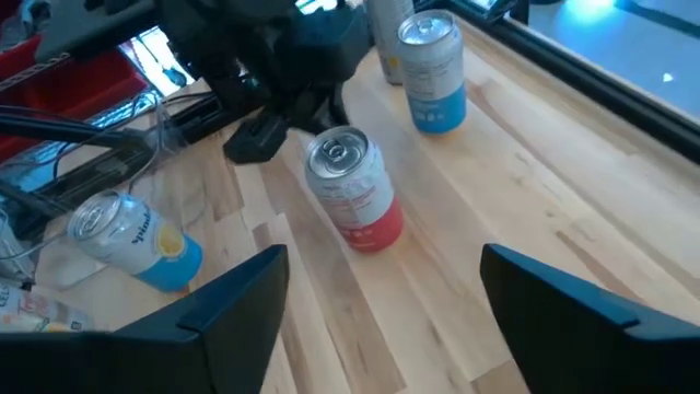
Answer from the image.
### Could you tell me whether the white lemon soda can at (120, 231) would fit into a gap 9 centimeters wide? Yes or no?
yes

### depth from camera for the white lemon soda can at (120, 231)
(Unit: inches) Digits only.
12.7

